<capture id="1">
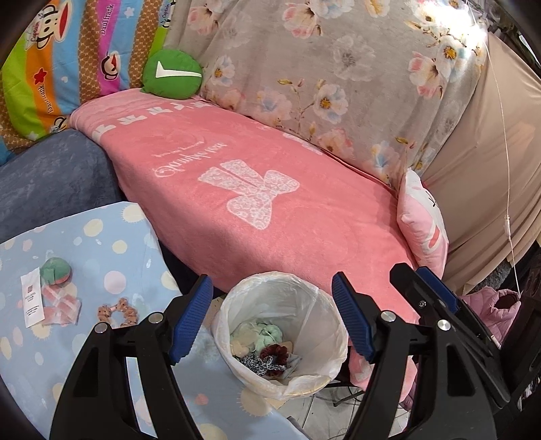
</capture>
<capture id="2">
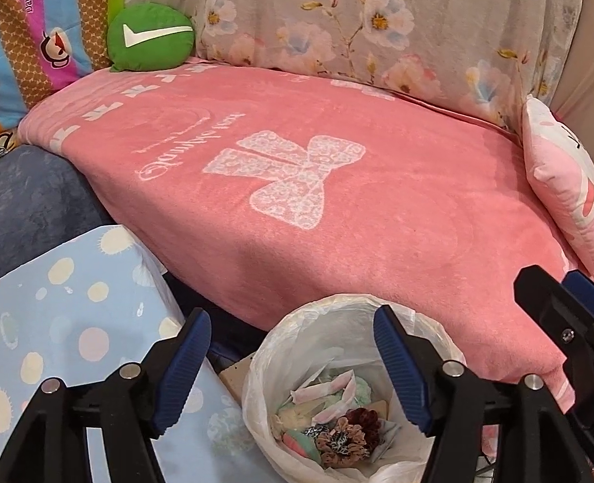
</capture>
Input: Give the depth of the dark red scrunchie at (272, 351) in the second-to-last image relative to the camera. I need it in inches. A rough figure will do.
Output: 17
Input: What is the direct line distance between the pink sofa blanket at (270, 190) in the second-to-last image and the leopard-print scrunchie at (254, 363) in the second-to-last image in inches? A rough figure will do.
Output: 18
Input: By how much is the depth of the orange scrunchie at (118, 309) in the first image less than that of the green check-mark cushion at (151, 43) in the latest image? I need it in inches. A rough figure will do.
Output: 23
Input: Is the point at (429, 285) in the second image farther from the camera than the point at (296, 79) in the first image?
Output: no
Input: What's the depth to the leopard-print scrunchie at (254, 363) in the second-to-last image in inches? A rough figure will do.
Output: 16
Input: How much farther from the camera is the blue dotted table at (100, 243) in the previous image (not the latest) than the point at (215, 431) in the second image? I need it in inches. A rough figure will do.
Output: 3
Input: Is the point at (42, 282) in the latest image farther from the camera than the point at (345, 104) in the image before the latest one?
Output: no
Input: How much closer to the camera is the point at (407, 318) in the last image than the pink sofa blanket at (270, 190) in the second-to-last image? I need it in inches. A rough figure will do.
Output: 9
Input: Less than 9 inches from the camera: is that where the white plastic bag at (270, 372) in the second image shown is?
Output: no
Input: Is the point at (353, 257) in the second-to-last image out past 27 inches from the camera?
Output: no
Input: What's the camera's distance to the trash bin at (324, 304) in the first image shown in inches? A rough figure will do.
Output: 16
